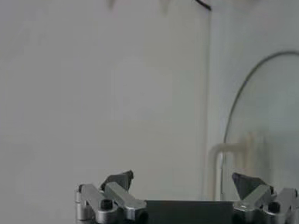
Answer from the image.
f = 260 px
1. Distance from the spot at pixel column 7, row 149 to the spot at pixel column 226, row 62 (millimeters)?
That's roughly 455 mm.
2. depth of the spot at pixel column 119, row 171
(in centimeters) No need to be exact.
Close to 53 cm.
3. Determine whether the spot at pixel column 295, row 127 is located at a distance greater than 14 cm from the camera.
Yes.
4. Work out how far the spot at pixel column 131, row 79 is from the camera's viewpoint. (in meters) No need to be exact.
The camera is 0.55 m from the spot at pixel column 131, row 79.
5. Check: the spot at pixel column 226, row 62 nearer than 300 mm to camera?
No.
